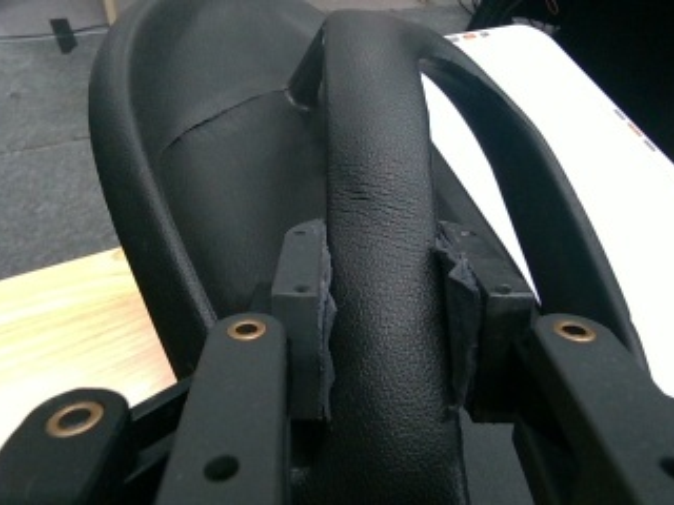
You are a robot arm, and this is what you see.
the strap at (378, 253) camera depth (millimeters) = 96
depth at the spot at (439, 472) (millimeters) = 82
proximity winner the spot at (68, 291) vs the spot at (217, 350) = spot at (217, 350)
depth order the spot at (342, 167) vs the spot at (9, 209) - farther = spot at (9, 209)
